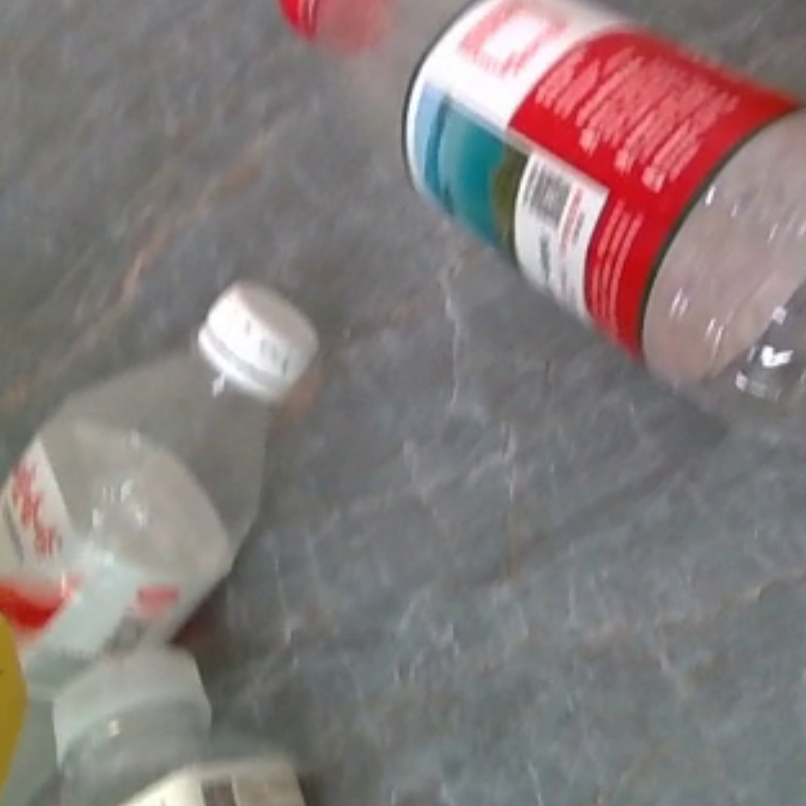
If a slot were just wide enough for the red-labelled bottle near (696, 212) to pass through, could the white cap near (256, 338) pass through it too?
yes
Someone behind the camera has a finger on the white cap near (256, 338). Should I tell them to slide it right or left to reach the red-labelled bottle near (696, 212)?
right
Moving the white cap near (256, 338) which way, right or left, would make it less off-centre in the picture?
right
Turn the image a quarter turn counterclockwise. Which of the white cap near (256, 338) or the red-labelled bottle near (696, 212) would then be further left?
the red-labelled bottle
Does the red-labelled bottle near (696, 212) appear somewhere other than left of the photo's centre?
yes
